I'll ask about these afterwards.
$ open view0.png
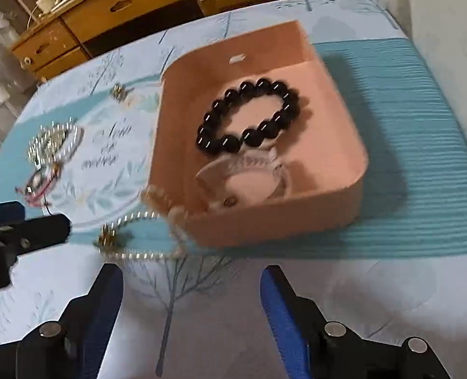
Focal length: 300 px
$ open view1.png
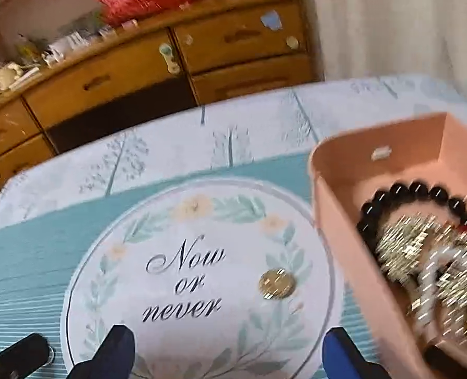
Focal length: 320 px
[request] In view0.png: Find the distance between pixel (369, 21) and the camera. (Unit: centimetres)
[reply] Around 28.7 centimeters.
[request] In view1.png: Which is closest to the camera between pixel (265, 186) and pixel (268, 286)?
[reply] Pixel (268, 286).
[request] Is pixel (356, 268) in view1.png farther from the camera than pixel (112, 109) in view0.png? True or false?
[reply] False.
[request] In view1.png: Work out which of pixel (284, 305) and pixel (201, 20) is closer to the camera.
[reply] Pixel (284, 305).
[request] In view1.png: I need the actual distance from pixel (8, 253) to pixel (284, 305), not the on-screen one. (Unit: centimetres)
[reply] Around 30.4 centimeters.
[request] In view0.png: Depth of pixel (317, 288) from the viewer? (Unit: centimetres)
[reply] Around 16.1 centimeters.
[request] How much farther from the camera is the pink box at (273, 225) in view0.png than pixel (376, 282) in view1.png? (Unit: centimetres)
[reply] 4.3 centimeters.
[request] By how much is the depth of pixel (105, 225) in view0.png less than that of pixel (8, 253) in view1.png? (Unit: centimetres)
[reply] 5.3 centimeters.
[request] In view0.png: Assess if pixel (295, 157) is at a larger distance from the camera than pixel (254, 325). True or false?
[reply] True.
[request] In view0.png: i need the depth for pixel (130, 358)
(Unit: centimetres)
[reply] Around 16.6 centimeters.
